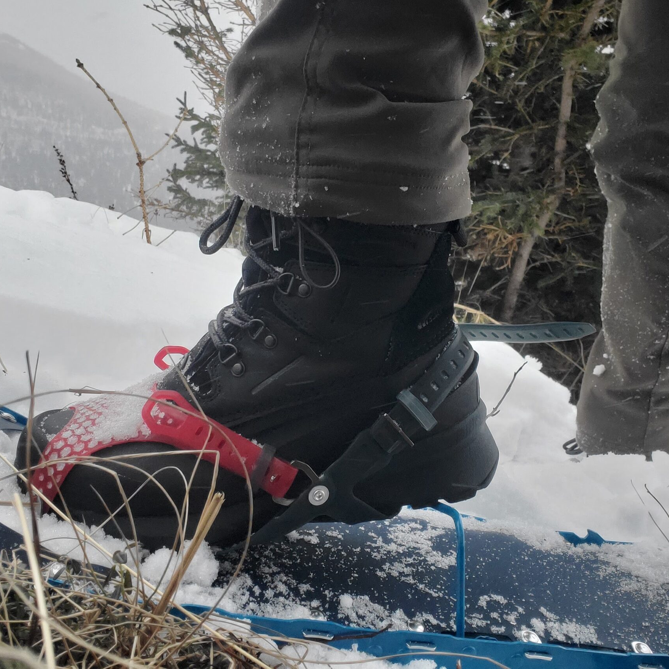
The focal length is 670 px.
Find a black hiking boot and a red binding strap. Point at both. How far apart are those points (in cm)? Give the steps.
Black hiking boot: at (284, 388), depth ≈ 42.9 cm
Red binding strap: at (161, 432), depth ≈ 41.6 cm
Difference in the image plane ≈ 8.0 cm
Depth difference = 42.9 − 41.6 = 1.3 cm
Distance = √(difference in the image plane² + depth difference²) = √(8.0² + 1.3²) = 8.1 cm
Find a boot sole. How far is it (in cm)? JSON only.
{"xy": [385, 490], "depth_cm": 44.0}
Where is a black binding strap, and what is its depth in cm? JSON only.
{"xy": [374, 448], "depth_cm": 42.8}
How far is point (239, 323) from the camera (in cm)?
44.0
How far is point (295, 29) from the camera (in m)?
0.391
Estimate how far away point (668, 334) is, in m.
0.645
